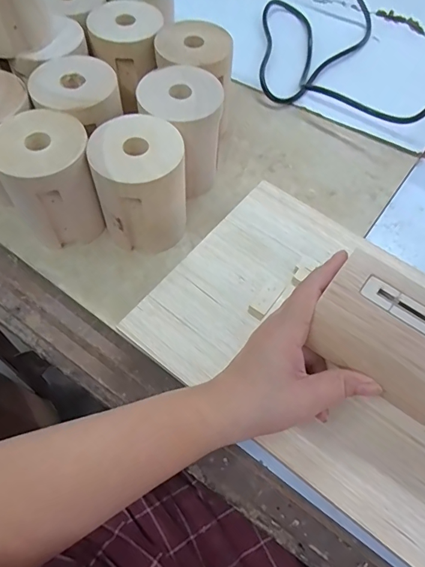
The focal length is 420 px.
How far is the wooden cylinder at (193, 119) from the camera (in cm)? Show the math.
Edge pixels: (147, 73), (211, 186)
Physical size ≈ 13.0 cm
Size in the image = √((211 − 147)² + (186 − 73)²) = 130 px
Distance from the camera = focal length × physical size ÷ size in the image = 420 × 13.0 ÷ 130 = 42.0 cm
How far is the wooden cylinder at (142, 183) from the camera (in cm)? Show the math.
Edge pixels: (137, 113), (137, 250)
Physical size ≈ 12.5 cm
Size in the image = 250 − 113 = 137 px
Distance from the camera = focal length × physical size ÷ size in the image = 420 × 12.5 ÷ 137 = 38.3 cm
